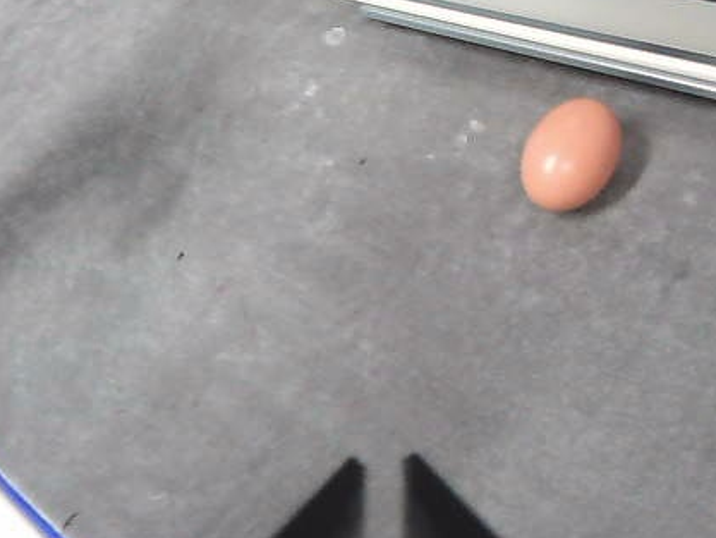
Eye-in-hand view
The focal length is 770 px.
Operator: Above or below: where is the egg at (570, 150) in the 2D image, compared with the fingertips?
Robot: above
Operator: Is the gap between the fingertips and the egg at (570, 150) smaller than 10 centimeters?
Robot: no
